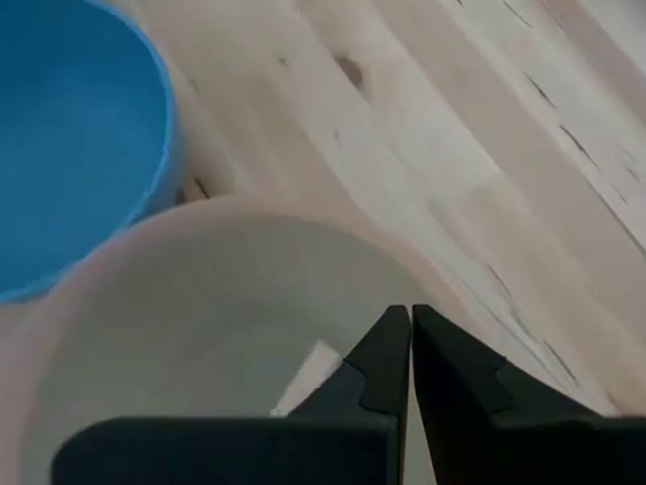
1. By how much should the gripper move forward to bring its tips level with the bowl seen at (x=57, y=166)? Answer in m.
0.143m.
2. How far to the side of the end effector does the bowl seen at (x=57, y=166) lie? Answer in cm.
Left: 18.1cm.
